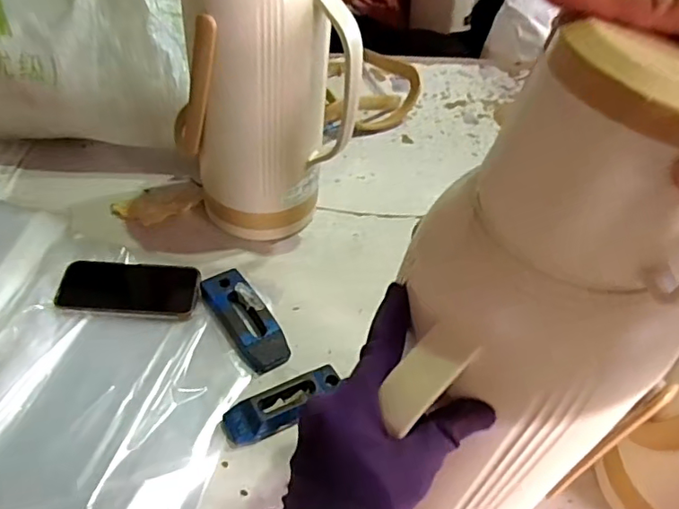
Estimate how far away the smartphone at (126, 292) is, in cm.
66.2
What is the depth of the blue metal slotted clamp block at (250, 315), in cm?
64.0
